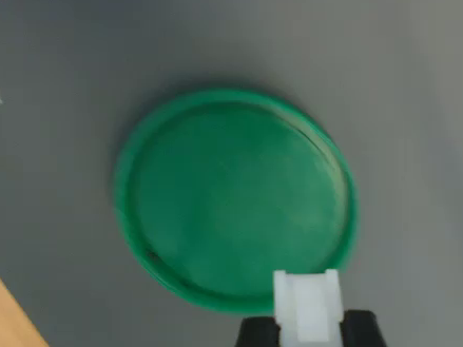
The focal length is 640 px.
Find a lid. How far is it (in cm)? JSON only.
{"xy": [235, 188], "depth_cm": 23.0}
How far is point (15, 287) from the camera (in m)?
0.26
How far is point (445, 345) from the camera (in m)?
0.26
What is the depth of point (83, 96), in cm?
22.1
